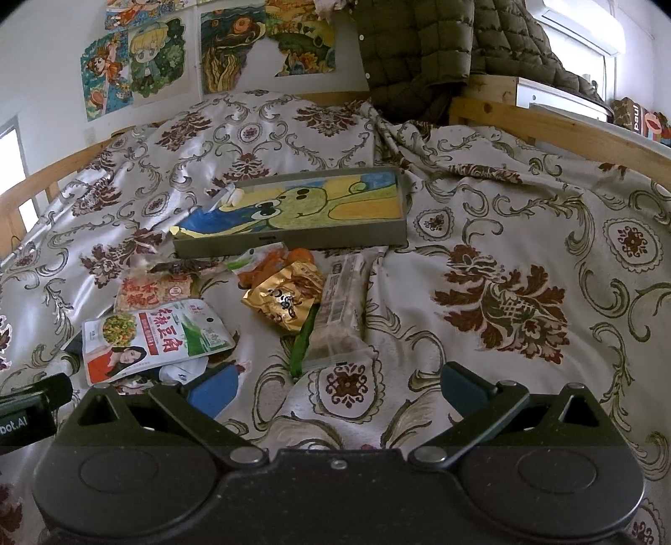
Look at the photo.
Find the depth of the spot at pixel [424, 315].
29.8 cm

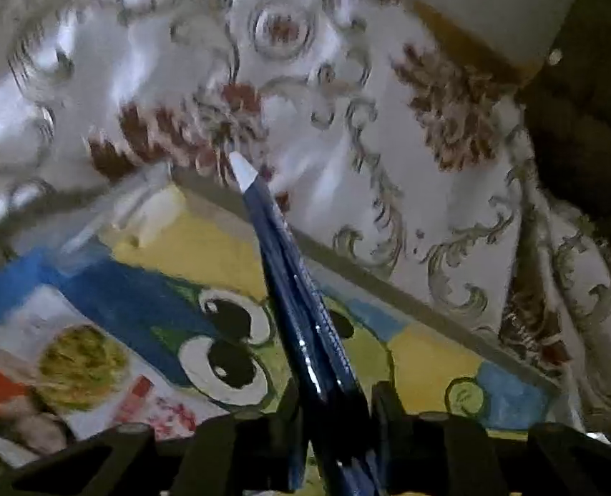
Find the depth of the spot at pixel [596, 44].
63.7 cm

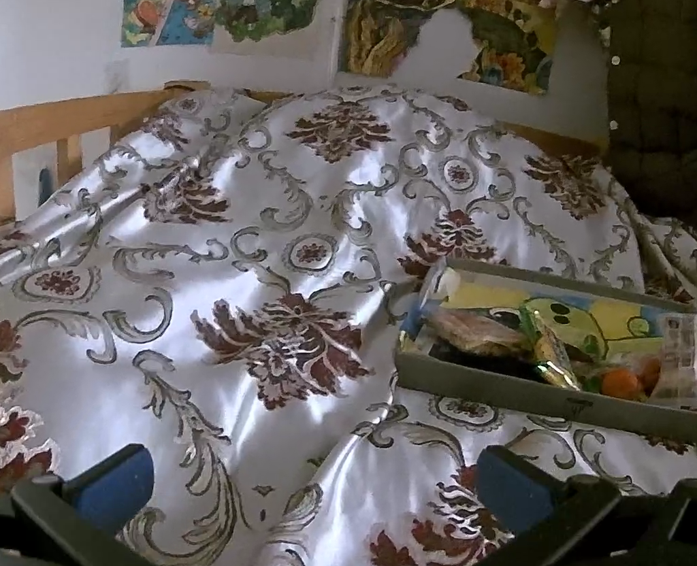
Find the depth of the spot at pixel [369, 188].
71.1 cm

